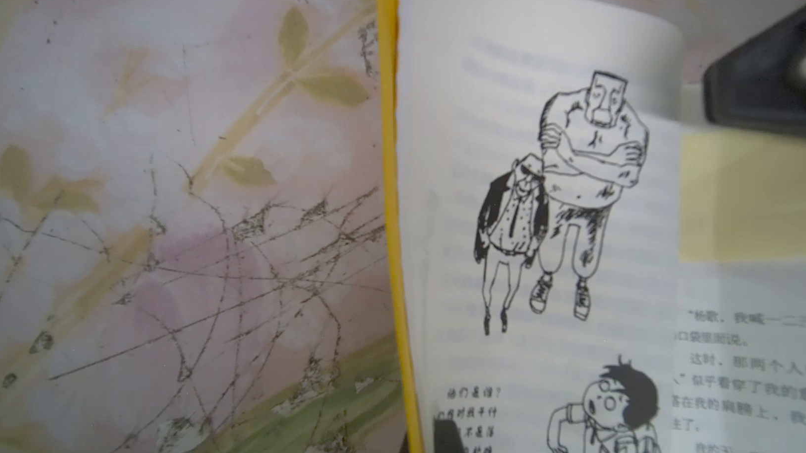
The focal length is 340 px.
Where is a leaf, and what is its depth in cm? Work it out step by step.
Pixel: (295, 32)
Endpoints: (284, 62), (301, 12)
Apparent size = sqrt((301 - 284)^2 + (62 - 12)^2) = 53 px
Actual size: about 2.3 cm
Depth = focal length * actual size / apparent size = 340 * 2.3 / 53 = 14.8 cm
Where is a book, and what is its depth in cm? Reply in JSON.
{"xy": [676, 407], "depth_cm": 12.4}
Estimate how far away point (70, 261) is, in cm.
12.5
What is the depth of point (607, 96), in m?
0.14
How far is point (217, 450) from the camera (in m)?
0.12
